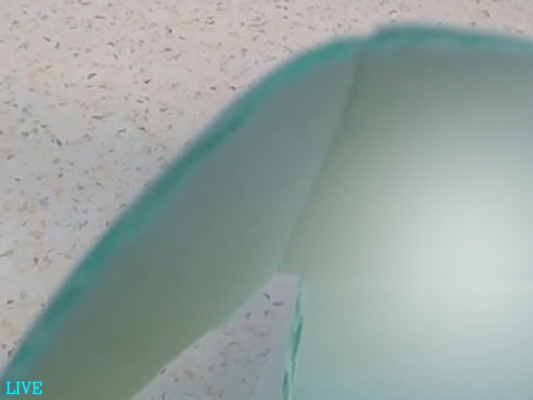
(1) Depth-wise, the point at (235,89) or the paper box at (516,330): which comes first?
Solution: paper box at (516,330)
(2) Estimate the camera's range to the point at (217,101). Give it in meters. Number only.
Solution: 0.285
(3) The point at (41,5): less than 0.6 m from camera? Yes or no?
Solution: yes
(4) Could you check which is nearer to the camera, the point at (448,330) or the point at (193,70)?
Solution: point at (448,330)
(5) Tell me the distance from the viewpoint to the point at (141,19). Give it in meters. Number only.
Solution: 0.313
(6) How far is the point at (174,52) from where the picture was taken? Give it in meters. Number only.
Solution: 0.302
